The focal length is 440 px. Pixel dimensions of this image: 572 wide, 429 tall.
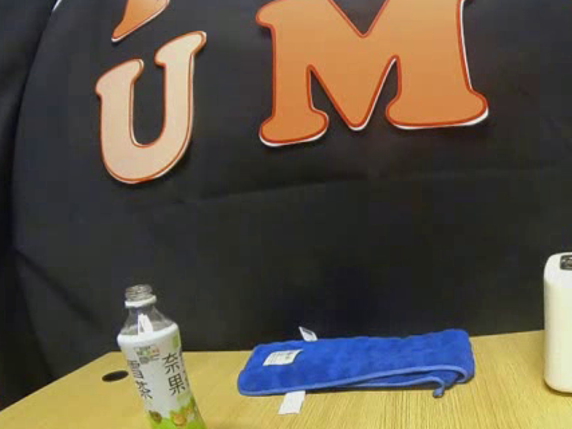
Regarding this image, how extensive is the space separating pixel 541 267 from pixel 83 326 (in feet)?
3.27

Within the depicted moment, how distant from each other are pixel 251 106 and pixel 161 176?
0.22m

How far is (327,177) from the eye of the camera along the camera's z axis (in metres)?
0.73

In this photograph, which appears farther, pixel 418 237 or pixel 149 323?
pixel 418 237

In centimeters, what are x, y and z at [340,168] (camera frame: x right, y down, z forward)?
(8.9, -8.9, 72.5)

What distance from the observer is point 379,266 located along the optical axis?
28.42 inches

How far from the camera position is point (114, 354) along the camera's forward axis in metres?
0.90

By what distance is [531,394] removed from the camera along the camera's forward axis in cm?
41.8

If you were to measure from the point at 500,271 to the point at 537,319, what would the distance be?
0.13 m

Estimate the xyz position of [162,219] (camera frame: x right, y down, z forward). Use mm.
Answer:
(-245, 2, 827)

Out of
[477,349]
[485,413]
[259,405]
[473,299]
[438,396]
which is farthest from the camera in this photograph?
[473,299]

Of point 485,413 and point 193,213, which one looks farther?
point 193,213

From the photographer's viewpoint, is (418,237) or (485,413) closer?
(485,413)

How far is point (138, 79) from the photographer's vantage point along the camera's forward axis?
2.676 feet

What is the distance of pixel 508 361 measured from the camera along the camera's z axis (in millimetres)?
544

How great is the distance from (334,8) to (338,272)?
542 mm

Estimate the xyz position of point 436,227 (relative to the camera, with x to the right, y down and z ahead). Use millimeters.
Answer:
(248, 21, 685)

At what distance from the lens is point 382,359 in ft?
1.88

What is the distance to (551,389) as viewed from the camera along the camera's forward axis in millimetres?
421

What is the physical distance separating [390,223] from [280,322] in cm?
29.4

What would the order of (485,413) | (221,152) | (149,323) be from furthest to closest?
(221,152) > (485,413) > (149,323)

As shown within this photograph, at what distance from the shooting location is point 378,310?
730 mm

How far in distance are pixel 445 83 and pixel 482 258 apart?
34.5cm
